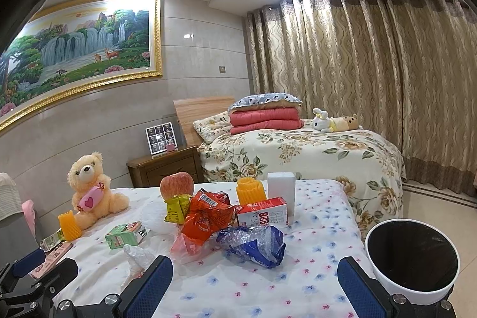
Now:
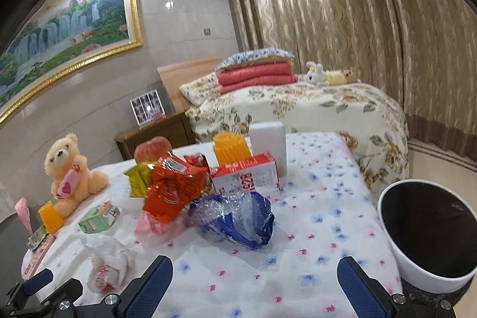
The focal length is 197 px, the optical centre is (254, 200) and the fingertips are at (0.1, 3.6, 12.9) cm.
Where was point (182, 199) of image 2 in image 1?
[212, 228]
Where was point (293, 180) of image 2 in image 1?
[298, 220]
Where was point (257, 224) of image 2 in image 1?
[273, 249]
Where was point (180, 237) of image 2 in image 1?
[208, 257]
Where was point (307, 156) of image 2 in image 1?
[310, 201]
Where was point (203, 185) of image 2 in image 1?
[230, 218]
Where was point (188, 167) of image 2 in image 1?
[219, 203]
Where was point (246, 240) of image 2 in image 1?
[266, 260]
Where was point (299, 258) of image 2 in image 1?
[303, 275]
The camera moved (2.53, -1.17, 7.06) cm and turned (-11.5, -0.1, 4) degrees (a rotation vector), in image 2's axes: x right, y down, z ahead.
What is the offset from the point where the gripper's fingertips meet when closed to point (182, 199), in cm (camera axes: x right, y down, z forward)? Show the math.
Same point in image 1: (212, 228)
Lens distortion: too large to triangulate
Depth by eye: about 22.8 cm
Right of the camera: about -8.8 cm
Down from the camera: about -0.2 cm
Offset = (right, down, depth) - fingertips = (-8.8, -0.2, 22.8) - (0.1, 3.6, 12.9) = (-8.9, -3.8, 9.9) cm
Is that point where the fingertips would close? no
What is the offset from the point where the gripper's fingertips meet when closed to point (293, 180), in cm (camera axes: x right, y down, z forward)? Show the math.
Same point in image 1: (298, 220)
Lens distortion: small
Corrected for the turn = (298, 220) rotated by (11.5, 0.1, -4) degrees = (298, 177)
Disparity in x = 298 - 293 = 5 px, too small to triangulate
Depth by eye: about 27.6 cm
Right of the camera = (x - centre x) * depth / focal length = (293 - 254) * 27.6 / 197 = 5.5 cm
Down from the camera = (y - centre y) * depth / focal length = (180 - 200) * 27.6 / 197 = -2.8 cm
Offset = (right, down, depth) - fingertips = (5.5, -2.8, 27.6) - (0.1, 3.6, 12.9) = (5.4, -6.4, 14.7) cm
Is that point where the fingertips would close? no
